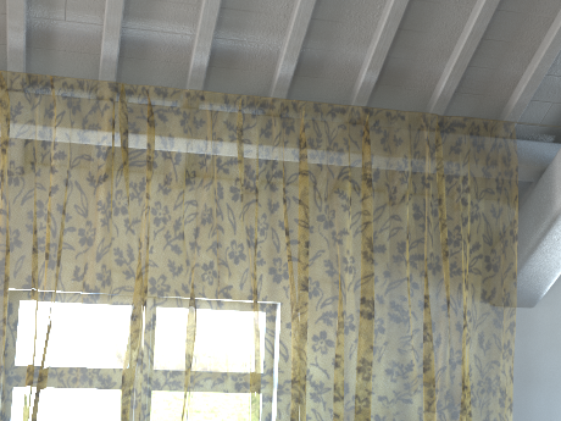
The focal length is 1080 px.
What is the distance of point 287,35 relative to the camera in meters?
5.21

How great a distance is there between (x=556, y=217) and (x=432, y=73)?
1.02 metres

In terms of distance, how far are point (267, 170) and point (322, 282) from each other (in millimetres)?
1340

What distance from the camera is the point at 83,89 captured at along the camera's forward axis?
37.3 ft

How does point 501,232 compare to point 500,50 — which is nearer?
point 500,50

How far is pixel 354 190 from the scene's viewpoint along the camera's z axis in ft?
37.6

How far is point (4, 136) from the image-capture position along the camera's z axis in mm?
15395

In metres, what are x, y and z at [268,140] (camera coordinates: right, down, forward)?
(-0.11, -0.72, 11.22)

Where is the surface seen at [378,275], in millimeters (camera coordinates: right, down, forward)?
(1024, 673, 11206)

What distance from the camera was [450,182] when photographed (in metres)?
11.5

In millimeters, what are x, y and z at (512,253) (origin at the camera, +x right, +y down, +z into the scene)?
(2443, 449, 11229)

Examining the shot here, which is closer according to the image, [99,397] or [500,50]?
[500,50]

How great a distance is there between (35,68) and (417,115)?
659 cm

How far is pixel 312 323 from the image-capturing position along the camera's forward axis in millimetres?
11004

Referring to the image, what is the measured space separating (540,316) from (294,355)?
8478 millimetres

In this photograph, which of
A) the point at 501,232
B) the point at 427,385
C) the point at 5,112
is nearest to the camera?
the point at 501,232

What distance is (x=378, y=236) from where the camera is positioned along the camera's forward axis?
1135cm

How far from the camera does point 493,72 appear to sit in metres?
5.55

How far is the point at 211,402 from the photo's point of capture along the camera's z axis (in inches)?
424

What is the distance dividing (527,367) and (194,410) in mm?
5022

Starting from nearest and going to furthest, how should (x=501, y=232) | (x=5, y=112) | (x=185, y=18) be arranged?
(x=185, y=18)
(x=501, y=232)
(x=5, y=112)

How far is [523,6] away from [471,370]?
6.24 meters

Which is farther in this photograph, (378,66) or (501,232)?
(501,232)
